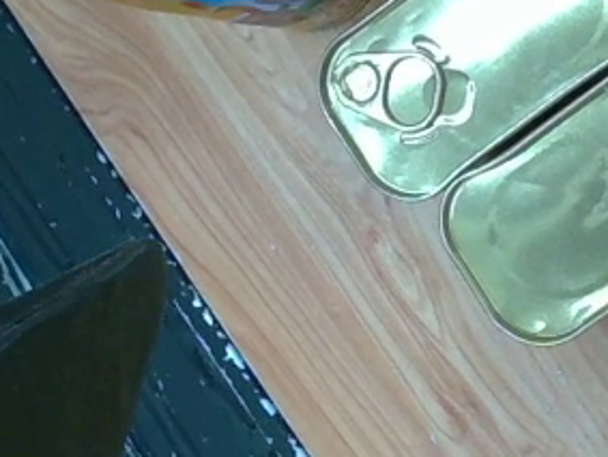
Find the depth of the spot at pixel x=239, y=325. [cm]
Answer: The camera is 33.5 centimeters from the spot at pixel x=239, y=325.
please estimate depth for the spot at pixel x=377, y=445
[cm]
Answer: The depth is 31.5 centimeters.
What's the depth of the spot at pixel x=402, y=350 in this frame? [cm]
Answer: I'd estimate 30.5 centimeters.
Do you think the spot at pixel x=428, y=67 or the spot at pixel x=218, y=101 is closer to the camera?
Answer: The spot at pixel x=428, y=67 is closer.
